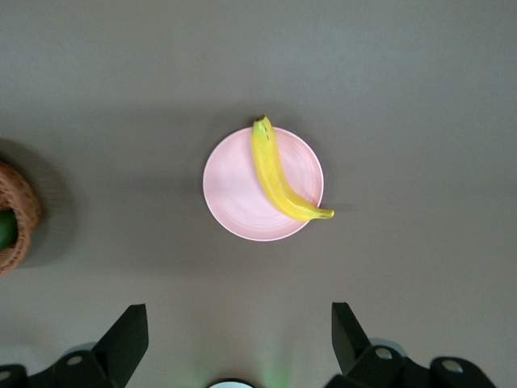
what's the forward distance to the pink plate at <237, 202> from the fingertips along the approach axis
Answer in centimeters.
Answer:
Close to 37.9 centimeters.
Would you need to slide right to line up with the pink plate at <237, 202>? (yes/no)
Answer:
No
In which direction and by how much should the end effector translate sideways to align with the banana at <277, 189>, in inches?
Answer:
1.6 inches to the right, roughly.
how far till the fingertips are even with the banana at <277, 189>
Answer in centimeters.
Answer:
That'd be 33.9 centimeters.
